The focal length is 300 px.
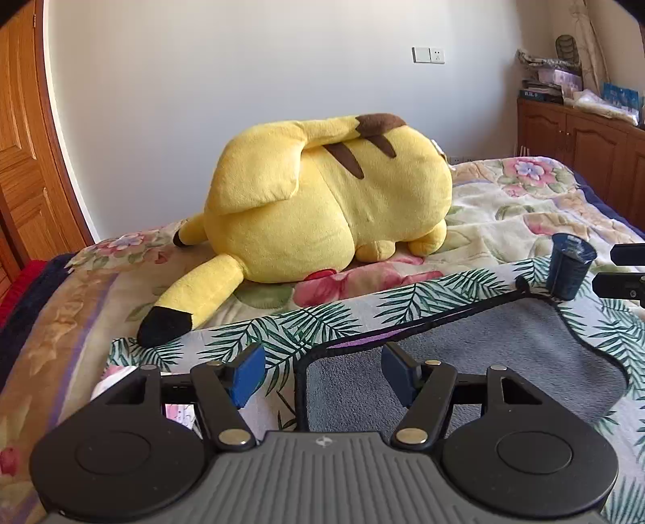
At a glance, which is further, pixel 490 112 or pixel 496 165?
pixel 490 112

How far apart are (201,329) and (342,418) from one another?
0.669 ft

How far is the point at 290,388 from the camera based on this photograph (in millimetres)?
249

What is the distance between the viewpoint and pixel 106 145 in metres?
1.062

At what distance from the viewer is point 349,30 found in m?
0.981

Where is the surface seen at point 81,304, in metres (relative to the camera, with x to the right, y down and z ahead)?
(-0.414, 0.044, 0.385)

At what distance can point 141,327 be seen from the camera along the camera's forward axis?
0.300 meters

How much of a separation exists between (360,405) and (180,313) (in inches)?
8.93

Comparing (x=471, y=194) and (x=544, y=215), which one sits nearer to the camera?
(x=544, y=215)

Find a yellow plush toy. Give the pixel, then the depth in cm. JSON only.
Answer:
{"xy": [323, 202], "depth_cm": 38.0}

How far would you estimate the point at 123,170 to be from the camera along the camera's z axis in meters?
1.158

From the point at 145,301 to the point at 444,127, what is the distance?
57.91 inches

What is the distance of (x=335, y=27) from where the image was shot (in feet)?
3.167

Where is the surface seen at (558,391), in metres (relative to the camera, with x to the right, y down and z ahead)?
(0.193, 0.094, 0.180)

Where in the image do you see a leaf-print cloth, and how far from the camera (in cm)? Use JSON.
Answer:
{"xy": [282, 327], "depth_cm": 31.6}

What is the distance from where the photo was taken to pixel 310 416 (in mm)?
212

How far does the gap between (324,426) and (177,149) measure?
4.509 feet

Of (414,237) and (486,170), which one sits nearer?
(414,237)

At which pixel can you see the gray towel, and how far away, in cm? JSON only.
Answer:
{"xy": [464, 363], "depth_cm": 23.4}

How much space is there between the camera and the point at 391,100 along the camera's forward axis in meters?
1.188
